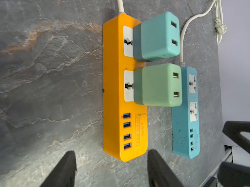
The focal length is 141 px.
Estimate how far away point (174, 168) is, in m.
0.274
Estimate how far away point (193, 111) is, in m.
0.272
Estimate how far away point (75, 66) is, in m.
0.158
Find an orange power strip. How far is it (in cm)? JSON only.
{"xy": [114, 85], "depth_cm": 16.2}
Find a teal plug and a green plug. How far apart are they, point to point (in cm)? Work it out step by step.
Teal plug: at (158, 35), depth: about 14.6 cm
Green plug: at (159, 85), depth: about 14.3 cm
Offset in the image plane: about 4.8 cm
Depth offset = 14.6 - 14.3 = 0.3 cm
Total distance = sqrt(offset in the image plane^2 + depth offset^2) = sqrt(4.8^2 + 0.3^2) = 4.8 cm
